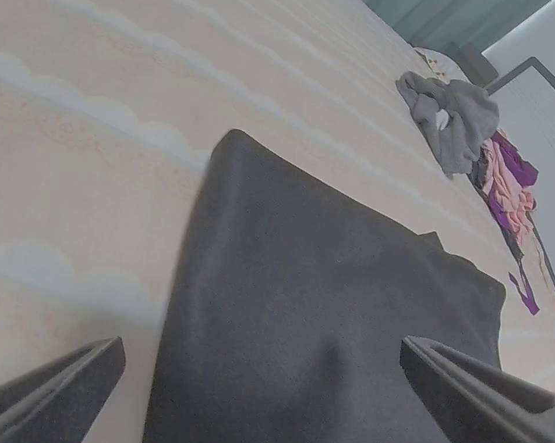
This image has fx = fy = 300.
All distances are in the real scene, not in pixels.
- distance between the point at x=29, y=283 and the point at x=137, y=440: 2.4 inches.
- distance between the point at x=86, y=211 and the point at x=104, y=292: 1.2 inches.
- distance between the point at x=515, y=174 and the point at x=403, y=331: 24.0 inches.
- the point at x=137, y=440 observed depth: 3.2 inches.
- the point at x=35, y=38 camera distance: 4.3 inches.
